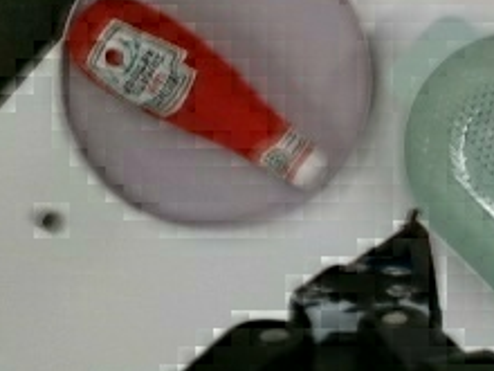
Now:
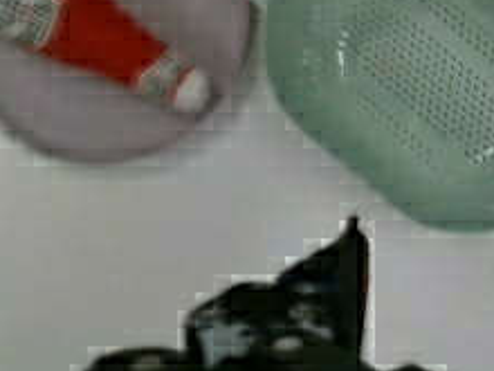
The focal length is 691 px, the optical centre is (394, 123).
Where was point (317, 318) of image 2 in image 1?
on the gripper
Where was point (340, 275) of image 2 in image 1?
on the gripper
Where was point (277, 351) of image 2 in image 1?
on the gripper
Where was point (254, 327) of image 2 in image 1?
on the gripper
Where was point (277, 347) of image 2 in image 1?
on the gripper
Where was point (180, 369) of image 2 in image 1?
on the gripper
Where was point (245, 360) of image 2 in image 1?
on the gripper
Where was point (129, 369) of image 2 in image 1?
on the gripper
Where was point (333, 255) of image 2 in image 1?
on the gripper
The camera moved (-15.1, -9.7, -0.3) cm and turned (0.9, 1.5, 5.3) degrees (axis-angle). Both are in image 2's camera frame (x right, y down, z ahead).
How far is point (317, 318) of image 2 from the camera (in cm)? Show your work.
Same point in image 1: it moves with the camera, so can't triangulate
Depth ≈ 11.1 cm
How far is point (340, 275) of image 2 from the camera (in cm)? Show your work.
Same point in image 1: it moves with the camera, so can't triangulate
Depth ≈ 12.8 cm
